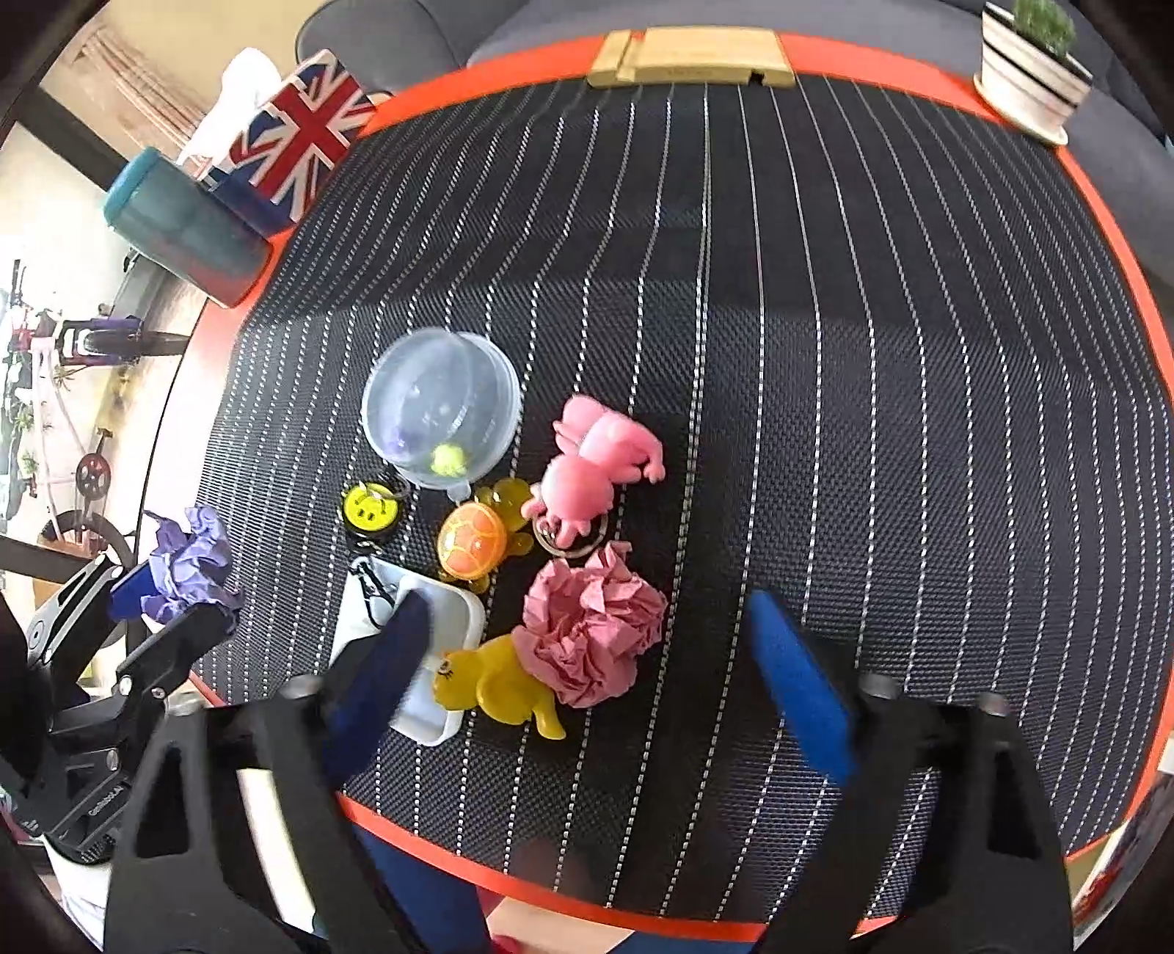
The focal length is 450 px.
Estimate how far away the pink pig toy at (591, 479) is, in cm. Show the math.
Physical span ≈ 4.3 cm
Endpoints: (554, 543), (628, 418)
Span in the image = √((628 − 554)² + (543 − 418)²) = 145 px
Distance = focal length × physical span / span in the image = 450 × 4.3 / 145 = 13.3 cm
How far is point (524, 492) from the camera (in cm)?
14.5
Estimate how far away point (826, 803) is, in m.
0.10
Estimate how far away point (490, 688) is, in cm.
11.3
